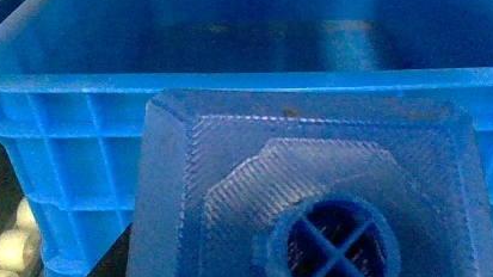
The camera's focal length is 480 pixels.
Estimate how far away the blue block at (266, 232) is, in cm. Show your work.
Actual span ≈ 4.7 cm
Endpoints: (131, 232), (492, 232)
Apparent span = 492 - 131 = 361 px
Distance = focal length · actual span / apparent span = 480 · 4.7 / 361 = 6.2 cm
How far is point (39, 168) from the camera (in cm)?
24.1
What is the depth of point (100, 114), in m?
0.212
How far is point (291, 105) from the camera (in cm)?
6.5
